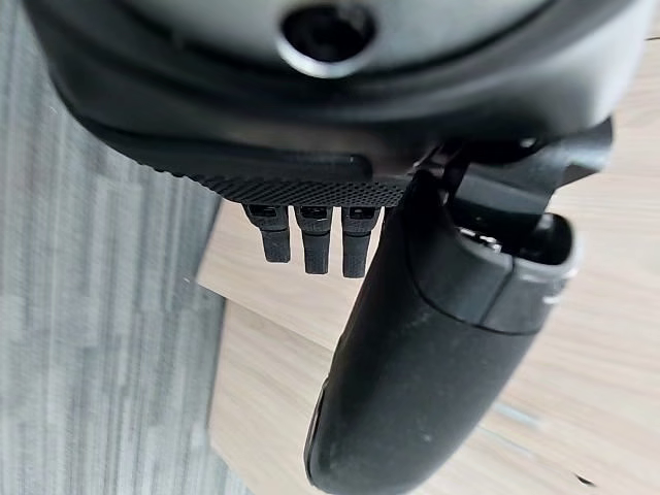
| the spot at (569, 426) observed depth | 30 centimeters. |
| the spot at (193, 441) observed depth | 76 centimeters. |
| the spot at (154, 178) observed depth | 56 centimeters. |
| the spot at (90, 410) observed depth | 57 centimeters. |
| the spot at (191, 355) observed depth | 70 centimeters. |
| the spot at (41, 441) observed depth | 51 centimeters. |
